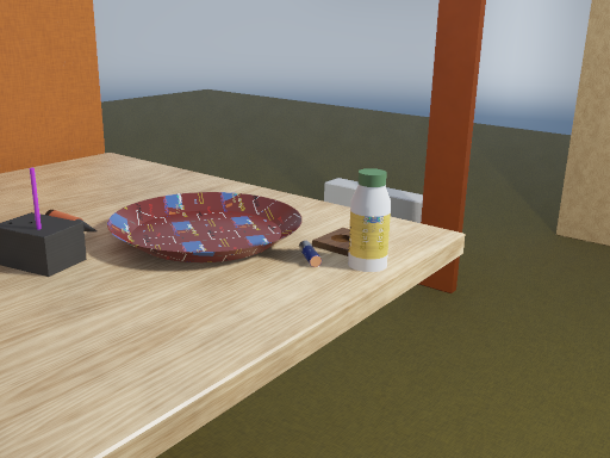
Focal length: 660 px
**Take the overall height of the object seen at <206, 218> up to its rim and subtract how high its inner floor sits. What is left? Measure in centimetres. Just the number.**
2

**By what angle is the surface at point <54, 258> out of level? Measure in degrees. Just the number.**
90

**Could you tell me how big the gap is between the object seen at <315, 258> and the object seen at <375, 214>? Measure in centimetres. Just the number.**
3

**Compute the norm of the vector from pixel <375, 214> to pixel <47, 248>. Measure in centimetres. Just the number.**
34

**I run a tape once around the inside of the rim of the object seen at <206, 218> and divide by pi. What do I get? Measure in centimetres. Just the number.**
23

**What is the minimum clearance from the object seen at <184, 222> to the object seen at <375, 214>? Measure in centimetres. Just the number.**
7

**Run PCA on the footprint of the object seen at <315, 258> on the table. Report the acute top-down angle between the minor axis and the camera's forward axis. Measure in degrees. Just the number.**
76

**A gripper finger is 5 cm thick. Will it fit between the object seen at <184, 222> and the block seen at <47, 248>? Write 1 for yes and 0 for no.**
0

